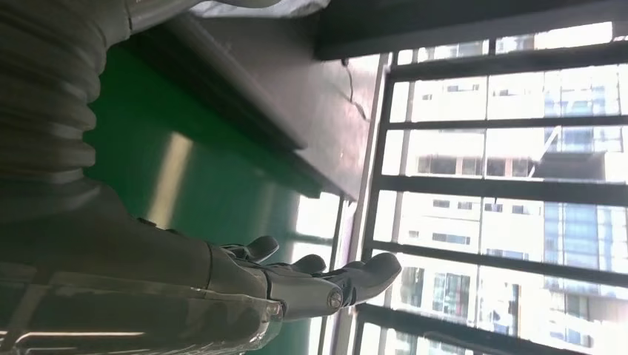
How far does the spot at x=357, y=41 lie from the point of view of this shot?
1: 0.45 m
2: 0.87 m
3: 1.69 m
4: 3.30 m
1

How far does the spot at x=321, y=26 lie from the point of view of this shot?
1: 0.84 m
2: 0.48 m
2

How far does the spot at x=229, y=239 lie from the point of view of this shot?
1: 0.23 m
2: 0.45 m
2

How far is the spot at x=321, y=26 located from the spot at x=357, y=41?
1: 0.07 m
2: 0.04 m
1

